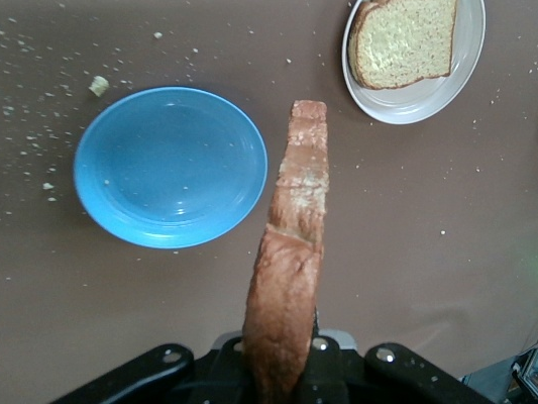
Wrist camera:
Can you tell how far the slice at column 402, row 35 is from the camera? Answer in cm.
44.7 centimeters
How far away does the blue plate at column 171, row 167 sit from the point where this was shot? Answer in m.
0.436 meters
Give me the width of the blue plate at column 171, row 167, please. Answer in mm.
196 millimeters
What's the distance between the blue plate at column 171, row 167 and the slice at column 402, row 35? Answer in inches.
11.9 inches
